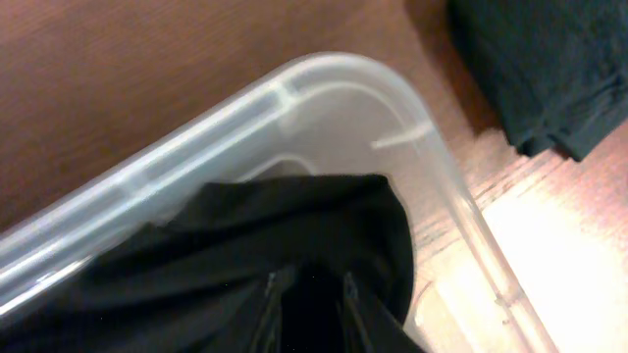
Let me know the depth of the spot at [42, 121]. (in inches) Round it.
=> About 8 in from the camera.
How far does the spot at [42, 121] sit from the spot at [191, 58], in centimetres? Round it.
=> Looks like 10 cm.
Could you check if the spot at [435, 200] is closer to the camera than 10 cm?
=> No.
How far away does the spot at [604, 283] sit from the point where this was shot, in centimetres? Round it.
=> The spot at [604, 283] sits about 26 cm away.
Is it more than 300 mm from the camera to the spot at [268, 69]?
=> No.
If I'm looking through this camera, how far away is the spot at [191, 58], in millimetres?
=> Close to 206 mm.
